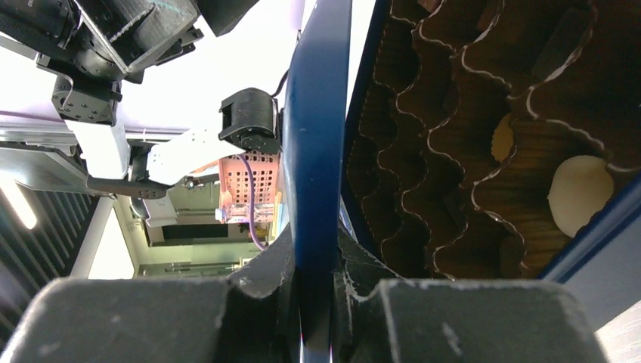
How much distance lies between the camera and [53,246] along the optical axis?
10.753 ft

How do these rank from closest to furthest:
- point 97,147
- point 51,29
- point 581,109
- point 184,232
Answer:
point 581,109, point 51,29, point 97,147, point 184,232

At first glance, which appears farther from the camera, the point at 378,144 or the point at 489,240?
the point at 378,144

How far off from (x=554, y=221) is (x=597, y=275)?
44 millimetres

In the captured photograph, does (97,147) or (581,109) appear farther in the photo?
(97,147)

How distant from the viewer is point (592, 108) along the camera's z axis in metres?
0.11

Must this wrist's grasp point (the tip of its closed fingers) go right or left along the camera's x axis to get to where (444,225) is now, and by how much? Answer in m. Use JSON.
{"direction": "right", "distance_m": 0.071}

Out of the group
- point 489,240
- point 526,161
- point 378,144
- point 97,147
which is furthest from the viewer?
point 97,147

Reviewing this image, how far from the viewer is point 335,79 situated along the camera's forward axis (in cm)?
7.0

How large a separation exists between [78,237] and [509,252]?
4594 millimetres

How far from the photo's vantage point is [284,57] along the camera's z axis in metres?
0.77

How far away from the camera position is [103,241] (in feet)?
13.61

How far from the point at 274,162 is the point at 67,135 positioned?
488 millimetres

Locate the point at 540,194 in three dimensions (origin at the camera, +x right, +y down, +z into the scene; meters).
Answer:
(0.094, 0.005, 0.137)

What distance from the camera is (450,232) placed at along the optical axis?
0.18m

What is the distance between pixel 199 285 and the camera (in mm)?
34

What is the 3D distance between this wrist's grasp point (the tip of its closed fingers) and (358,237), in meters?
0.10

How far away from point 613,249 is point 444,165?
98mm

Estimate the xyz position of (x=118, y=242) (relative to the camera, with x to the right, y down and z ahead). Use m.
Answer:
(-2.802, 0.834, 4.531)

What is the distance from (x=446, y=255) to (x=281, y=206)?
2.429 feet

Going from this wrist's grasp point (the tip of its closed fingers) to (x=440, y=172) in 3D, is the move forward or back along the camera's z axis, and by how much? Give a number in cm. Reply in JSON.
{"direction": "forward", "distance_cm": 3.5}

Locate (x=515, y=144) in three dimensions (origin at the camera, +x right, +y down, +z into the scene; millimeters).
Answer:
(77, -15, 127)

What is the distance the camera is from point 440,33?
0.18 metres

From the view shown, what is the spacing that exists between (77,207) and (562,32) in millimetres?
4616

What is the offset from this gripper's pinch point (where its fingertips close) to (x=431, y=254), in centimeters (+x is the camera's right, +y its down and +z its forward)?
(5.9, 2.0, 1.7)

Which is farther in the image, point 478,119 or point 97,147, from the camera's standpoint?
point 97,147

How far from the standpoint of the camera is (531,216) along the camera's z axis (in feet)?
0.44
